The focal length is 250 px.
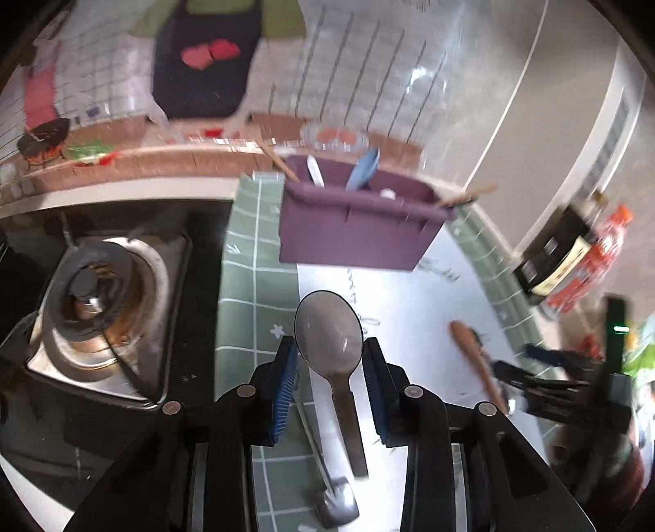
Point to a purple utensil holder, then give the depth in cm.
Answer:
(356,229), 26.2 cm

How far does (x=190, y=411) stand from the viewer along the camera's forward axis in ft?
0.206

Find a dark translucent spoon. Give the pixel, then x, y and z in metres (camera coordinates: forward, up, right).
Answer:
(329,331), at (0.121, -0.027, 0.001)

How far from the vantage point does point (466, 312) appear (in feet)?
1.034

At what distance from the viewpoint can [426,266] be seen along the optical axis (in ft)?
1.159

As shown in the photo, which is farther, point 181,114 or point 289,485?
point 181,114

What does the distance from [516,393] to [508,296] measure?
0.572ft

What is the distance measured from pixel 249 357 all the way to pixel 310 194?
0.152 m

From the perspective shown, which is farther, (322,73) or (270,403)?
(322,73)

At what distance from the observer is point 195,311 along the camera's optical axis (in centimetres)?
21.4

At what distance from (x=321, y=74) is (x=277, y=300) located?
0.326 meters

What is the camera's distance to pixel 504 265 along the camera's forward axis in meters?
0.370

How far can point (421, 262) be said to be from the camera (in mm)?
355

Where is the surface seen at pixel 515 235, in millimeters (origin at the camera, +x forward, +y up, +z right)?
(363, 75, 341)

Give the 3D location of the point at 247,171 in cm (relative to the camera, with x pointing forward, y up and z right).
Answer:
(37.9, 17.5, -13.5)

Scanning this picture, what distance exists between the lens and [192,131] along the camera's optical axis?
1.018 ft

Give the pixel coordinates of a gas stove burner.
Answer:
[94,294]

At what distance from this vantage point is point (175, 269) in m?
0.230

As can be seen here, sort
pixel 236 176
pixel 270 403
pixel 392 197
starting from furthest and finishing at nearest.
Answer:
pixel 236 176 > pixel 392 197 > pixel 270 403

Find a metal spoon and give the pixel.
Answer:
(331, 495)

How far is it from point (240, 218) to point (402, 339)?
24.6cm
